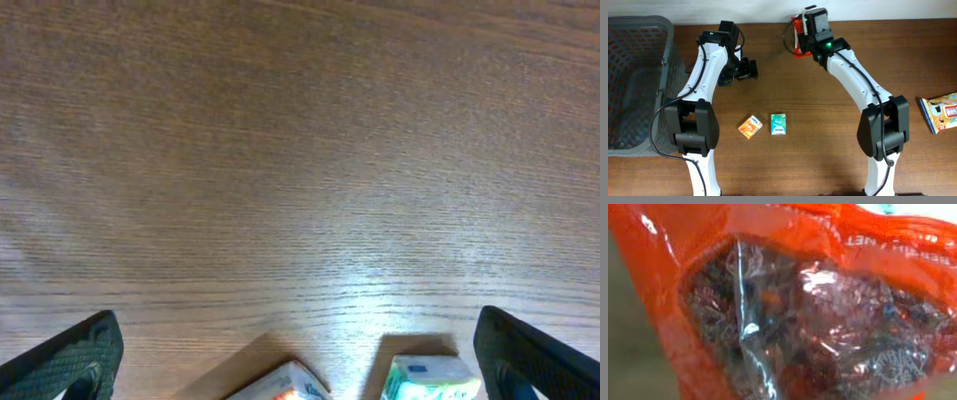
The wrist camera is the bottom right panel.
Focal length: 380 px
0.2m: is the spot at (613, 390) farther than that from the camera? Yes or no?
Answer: yes
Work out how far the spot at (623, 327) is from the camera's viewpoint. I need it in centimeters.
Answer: Depth: 28.1cm.
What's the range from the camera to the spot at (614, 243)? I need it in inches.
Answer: Looks like 12.1in.
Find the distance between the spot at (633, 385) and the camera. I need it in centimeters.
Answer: Approximately 26.6cm.
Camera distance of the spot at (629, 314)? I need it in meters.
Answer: That's 0.285m.
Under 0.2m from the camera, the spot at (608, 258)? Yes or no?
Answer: no
